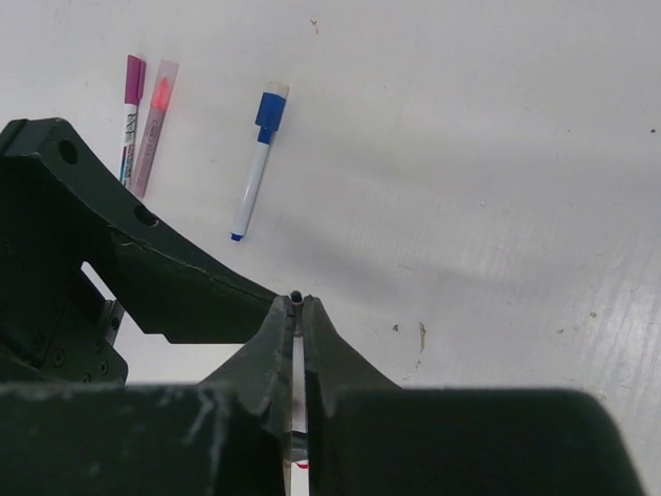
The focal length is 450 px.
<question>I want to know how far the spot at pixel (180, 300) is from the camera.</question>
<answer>Around 16.9 cm.</answer>
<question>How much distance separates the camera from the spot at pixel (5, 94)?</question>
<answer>It's roughly 48.3 cm from the lens.</answer>
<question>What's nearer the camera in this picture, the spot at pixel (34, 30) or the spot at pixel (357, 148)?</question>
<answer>The spot at pixel (357, 148) is the nearer one.</answer>
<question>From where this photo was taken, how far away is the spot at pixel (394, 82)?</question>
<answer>The depth is 27.8 cm.</answer>
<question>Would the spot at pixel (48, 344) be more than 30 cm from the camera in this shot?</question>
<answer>no</answer>
